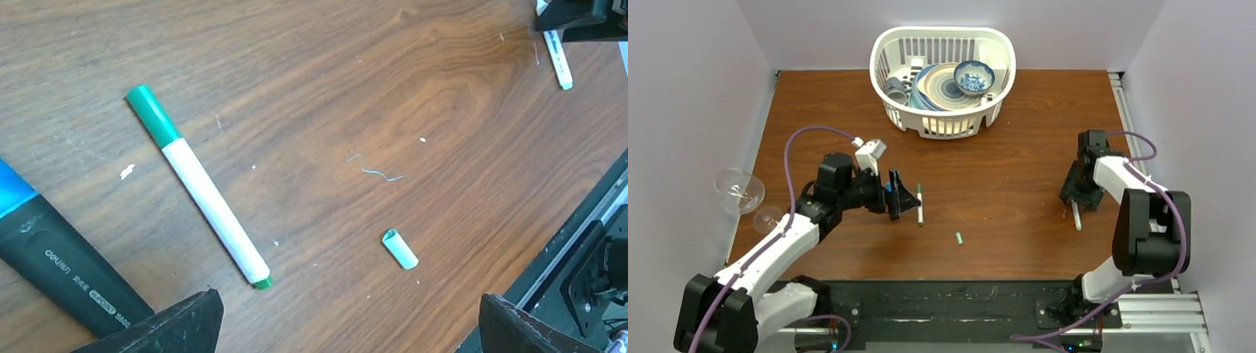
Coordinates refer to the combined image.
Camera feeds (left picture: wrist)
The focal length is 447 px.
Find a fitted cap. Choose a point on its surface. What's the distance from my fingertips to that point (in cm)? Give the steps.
Where the fingertips would meet: pixel (348, 302), depth: about 14.8 cm
Fitted cap: pixel (152, 114), depth: about 21.8 cm
Ahead = object depth - fingertip depth = 21.8 - 14.8 = 7.0 cm
Right of the fingertips: about -10.0 cm
Down from the fingertips: about -8.0 cm
Total distance = sqrt(ahead^2 + right^2 + down^2) = sqrt(7.0^2 + (-10.0)^2 + (-8.0)^2) = 14.6 cm
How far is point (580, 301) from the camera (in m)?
0.48
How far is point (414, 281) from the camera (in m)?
0.34
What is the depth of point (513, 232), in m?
0.42
